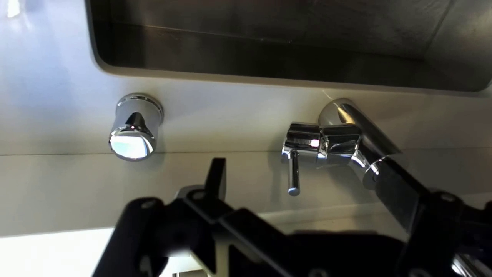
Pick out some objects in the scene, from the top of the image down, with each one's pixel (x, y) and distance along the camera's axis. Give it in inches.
stainless steel sink: [443, 44], 20.9 in
chrome faucet: [343, 135], 11.9 in
chrome cylindrical knob: [133, 135], 9.8 in
chrome cylindrical knob: [301, 142], 11.6 in

